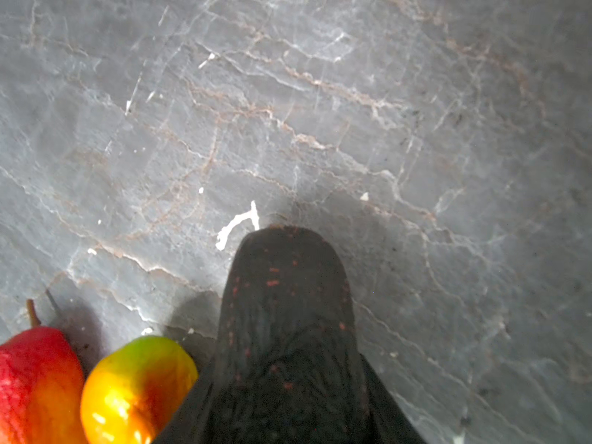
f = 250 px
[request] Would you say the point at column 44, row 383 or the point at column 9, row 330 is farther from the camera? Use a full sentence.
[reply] Of the point at column 44, row 383 and the point at column 9, row 330, the more distant from the viewpoint is the point at column 9, row 330.
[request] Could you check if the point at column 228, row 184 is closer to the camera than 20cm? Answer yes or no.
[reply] yes
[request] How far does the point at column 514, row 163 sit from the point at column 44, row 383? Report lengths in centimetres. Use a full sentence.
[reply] From the point at column 44, row 383 to the point at column 514, row 163 it is 20.5cm.
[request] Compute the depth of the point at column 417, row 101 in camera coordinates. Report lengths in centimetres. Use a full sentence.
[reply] Measured from the camera, the point at column 417, row 101 is 9.3cm away.
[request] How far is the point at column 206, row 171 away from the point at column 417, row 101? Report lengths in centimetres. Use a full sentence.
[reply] The point at column 206, row 171 and the point at column 417, row 101 sit about 8.9cm from each other.
